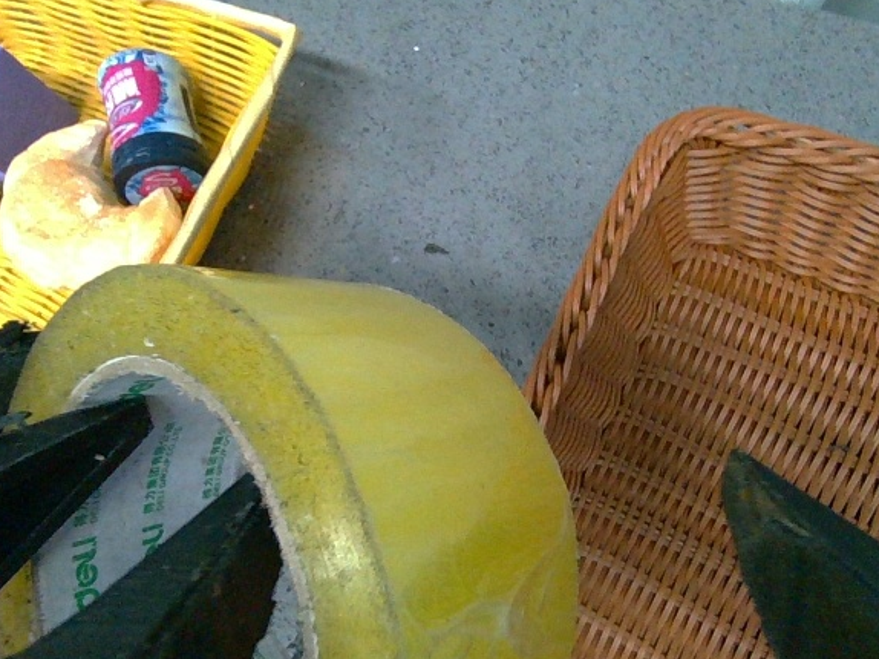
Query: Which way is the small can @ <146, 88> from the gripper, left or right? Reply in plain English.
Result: Compared with the jaws, the small can @ <146, 88> is off to the left.
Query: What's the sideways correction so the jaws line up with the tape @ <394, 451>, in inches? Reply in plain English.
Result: For the fingers to line up with the tape @ <394, 451>, the hand should shift 0.6 in to the left.
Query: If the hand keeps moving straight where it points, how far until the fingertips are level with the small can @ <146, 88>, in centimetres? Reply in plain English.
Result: The small can @ <146, 88> lies ahead of the gripper tips, along the gripper axis, by 26.4 cm.
